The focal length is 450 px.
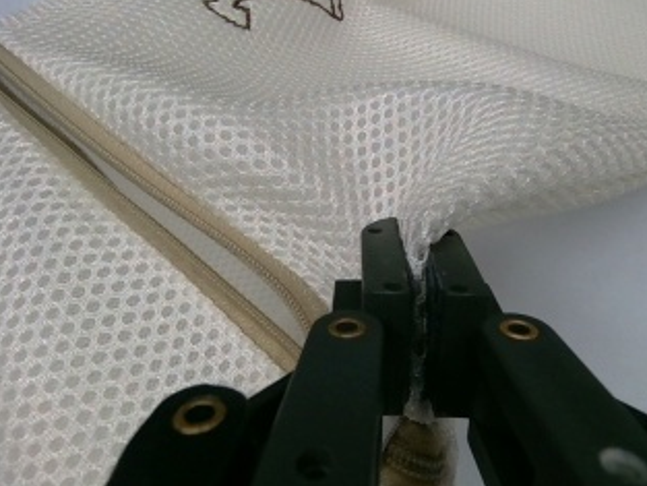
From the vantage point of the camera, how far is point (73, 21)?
0.216 m

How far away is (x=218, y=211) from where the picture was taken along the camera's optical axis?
148 millimetres

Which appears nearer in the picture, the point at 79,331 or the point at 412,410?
the point at 412,410

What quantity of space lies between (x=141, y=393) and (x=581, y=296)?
15.4 centimetres

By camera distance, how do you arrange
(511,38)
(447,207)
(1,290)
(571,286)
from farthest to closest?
(511,38) → (571,286) → (1,290) → (447,207)

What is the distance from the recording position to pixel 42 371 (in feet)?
0.364

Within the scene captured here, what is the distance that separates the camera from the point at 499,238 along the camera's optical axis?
0.184 m

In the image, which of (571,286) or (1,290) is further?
(571,286)

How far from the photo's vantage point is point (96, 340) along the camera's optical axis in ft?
0.373

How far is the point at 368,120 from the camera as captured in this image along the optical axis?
158 mm

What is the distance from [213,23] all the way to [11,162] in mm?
111

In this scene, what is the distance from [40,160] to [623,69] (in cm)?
27.1

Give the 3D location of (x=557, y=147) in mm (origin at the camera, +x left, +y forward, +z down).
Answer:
(-63, 114, -26)

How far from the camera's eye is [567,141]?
0.382 feet

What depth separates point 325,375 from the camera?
0.202 ft

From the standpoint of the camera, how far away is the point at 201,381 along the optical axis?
10.3cm

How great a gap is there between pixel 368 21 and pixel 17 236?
0.192 meters

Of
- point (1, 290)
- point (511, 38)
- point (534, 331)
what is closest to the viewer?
point (534, 331)

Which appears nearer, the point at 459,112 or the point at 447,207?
the point at 447,207

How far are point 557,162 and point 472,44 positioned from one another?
12.8 cm

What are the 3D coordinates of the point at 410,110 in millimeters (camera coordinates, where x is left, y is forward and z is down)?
(-30, 152, -46)

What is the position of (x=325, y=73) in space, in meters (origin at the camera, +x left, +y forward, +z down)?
(-0.002, 0.226, -0.085)

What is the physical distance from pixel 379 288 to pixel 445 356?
0.055ft
